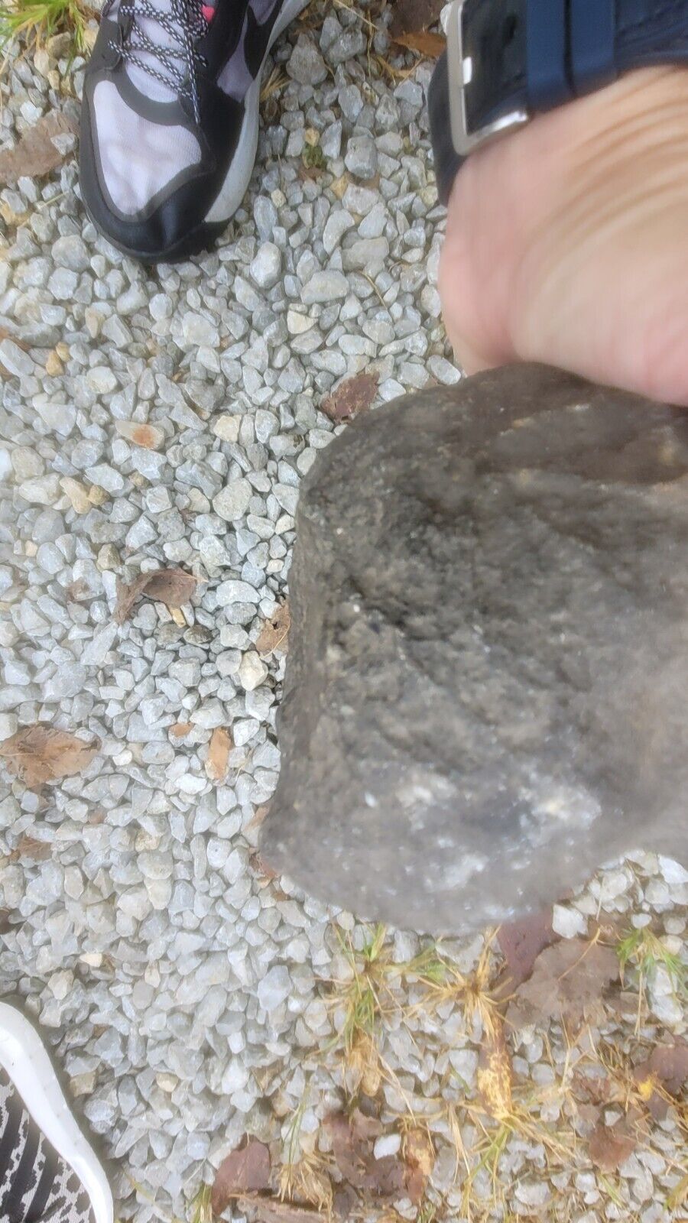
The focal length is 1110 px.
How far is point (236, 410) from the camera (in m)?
0.674
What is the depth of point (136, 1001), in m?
0.697
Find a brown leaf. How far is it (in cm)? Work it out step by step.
Position in the image: (566, 984)
Opposite edges: (508, 1021), (614, 953)
Span in pixels = sqrt((614 - 508)^2 + (1021 - 953)^2) = 126 px
Actual span ≈ 7.8 cm
Depth = focal length * actual span / span in pixels = 1110 * 7.8 / 126 = 68.7 cm
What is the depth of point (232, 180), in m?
0.665
